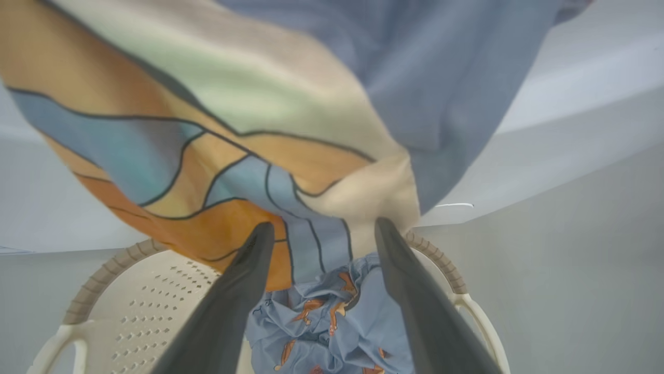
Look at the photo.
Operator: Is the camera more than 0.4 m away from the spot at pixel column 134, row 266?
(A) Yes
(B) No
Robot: (B) No
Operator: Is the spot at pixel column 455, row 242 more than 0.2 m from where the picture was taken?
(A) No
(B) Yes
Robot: (B) Yes
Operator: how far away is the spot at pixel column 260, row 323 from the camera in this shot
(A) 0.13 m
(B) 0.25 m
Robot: (B) 0.25 m
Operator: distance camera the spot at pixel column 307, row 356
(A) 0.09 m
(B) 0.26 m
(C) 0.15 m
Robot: (B) 0.26 m
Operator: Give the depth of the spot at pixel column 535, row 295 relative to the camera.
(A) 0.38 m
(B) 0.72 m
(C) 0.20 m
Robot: (A) 0.38 m
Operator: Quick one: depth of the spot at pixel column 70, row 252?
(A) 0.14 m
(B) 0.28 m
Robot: (B) 0.28 m
